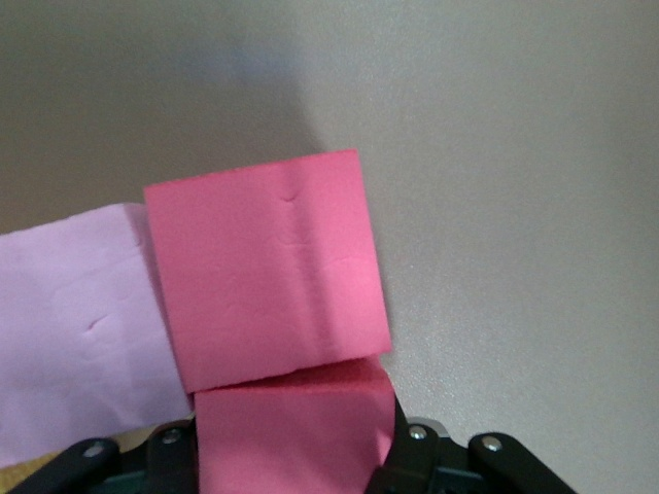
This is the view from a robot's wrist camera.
the pale pink block at (266, 249) span across - 60 mm
the pale pink block at (266, 249) camera depth - 111 mm
